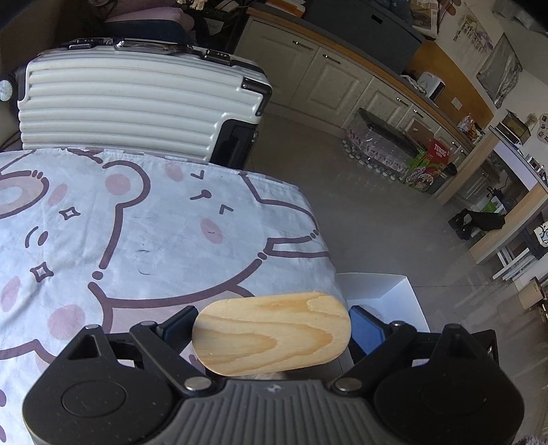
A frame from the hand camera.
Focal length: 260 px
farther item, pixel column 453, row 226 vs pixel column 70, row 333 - pixel column 453, row 226
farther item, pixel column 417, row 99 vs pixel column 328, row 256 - pixel column 417, row 99
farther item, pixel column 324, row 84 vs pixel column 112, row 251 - pixel column 324, row 84
